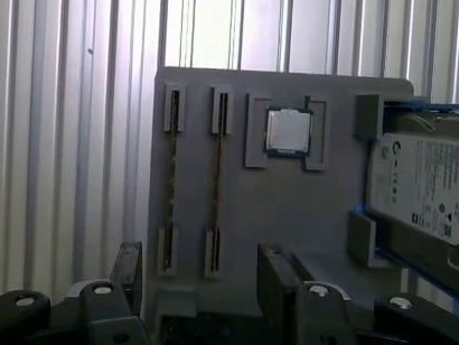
Which side of the square processor chip @ (288, 133), right or left in the camera view, faces away from the ram?
Answer: right
To place a cup beside the square processor chip @ (288, 133) on the side away from the ram, should it go right or left of the square processor chip @ (288, 133) in the image?
Answer: right
